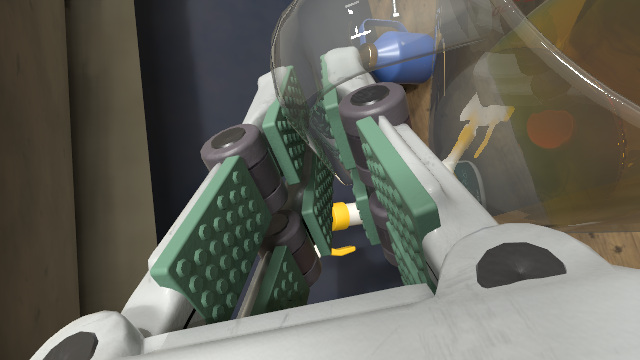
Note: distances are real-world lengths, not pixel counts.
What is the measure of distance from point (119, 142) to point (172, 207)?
11.3 centimetres

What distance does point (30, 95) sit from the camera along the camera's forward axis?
1.089 feet

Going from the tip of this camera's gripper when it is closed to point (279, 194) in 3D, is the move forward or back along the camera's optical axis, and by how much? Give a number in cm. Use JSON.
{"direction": "back", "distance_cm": 3.2}

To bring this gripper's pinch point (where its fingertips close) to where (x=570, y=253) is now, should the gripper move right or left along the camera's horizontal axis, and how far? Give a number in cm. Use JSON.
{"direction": "right", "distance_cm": 2.3}

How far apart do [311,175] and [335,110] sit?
3.8cm

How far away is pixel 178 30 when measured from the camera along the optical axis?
57.1cm

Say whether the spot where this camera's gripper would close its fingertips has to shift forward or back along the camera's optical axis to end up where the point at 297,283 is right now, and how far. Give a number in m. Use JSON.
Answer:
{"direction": "back", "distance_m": 0.027}

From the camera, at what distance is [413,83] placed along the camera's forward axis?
594mm

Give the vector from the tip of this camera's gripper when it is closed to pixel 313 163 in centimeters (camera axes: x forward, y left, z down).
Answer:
(0.2, 0.5, 0.7)

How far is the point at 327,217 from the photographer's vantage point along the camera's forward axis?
0.13 meters

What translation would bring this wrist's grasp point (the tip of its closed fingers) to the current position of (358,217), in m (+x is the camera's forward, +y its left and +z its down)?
(0.315, -0.044, 0.058)

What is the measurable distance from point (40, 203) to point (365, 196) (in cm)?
34.5

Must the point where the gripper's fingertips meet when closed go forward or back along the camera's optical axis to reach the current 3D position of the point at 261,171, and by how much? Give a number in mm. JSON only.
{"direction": "back", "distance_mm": 38}

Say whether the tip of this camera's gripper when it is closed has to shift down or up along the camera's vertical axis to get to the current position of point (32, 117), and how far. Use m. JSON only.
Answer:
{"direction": "up", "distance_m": 0.043}

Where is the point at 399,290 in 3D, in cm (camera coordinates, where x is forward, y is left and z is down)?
(4.5, -1.0, 1.3)

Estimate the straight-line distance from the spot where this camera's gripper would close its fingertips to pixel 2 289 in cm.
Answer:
25.0

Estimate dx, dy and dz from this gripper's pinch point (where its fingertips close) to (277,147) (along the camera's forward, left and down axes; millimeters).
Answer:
(-32, 14, 4)

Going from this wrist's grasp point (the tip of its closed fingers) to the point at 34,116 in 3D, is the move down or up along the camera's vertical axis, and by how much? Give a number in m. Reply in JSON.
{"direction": "up", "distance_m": 0.045}

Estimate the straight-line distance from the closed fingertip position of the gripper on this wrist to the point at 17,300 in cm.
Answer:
27.1

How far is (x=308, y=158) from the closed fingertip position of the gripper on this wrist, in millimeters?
10
